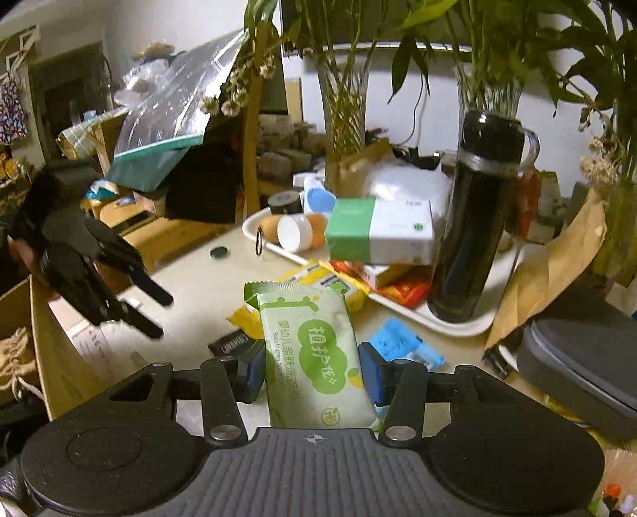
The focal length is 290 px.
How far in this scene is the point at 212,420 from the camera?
0.061 m

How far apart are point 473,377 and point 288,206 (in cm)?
46.4

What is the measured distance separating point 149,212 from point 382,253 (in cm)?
63.0

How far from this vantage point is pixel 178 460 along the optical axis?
0.149ft

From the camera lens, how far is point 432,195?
1.355 feet

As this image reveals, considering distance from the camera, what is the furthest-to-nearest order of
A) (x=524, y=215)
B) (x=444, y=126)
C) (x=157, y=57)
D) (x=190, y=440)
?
1. (x=157, y=57)
2. (x=444, y=126)
3. (x=524, y=215)
4. (x=190, y=440)

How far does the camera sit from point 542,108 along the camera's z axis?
1.824ft

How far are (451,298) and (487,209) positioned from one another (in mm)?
118

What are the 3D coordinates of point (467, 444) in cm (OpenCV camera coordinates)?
(3.2, 3.4, 4.8)

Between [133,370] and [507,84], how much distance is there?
1.889ft

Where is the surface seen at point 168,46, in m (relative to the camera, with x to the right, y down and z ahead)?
(-0.924, -1.468, 1.311)

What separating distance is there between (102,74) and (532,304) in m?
4.163

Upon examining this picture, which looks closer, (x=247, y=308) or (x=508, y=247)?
(x=247, y=308)

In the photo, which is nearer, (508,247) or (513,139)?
(513,139)

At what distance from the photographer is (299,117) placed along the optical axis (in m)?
1.212

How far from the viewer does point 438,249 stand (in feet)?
1.124

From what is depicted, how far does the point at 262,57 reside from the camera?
0.330m

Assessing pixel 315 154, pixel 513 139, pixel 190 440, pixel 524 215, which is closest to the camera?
pixel 190 440

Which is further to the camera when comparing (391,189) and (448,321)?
(391,189)

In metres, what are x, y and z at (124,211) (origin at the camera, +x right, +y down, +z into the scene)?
(-0.560, -0.194, 0.742)

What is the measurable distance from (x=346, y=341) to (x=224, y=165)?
70.5 cm

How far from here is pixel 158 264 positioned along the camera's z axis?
2.230 ft

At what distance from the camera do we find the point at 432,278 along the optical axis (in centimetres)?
35.3
